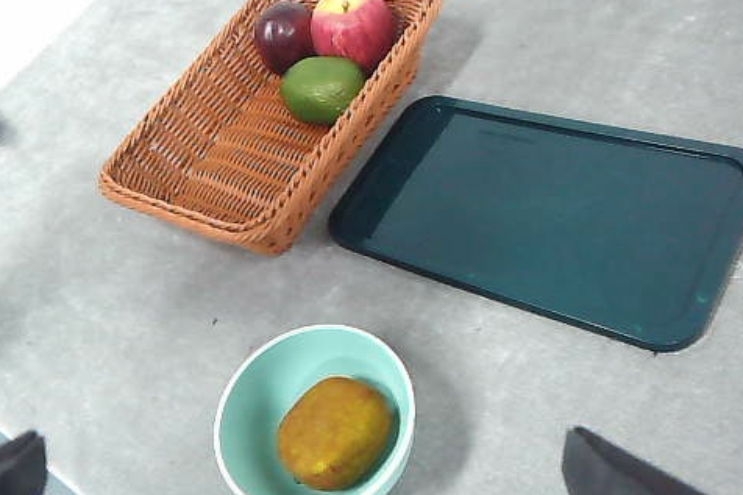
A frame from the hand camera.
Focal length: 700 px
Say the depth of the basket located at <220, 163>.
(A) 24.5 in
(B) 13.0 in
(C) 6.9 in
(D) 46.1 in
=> A
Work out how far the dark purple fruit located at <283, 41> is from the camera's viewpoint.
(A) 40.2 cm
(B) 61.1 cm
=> B
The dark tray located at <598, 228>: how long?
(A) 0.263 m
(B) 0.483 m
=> A
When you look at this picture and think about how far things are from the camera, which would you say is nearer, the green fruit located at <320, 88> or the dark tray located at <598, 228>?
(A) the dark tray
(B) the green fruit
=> A
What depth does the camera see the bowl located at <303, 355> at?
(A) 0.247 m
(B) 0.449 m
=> B
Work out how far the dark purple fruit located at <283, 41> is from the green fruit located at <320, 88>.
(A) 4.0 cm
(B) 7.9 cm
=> B
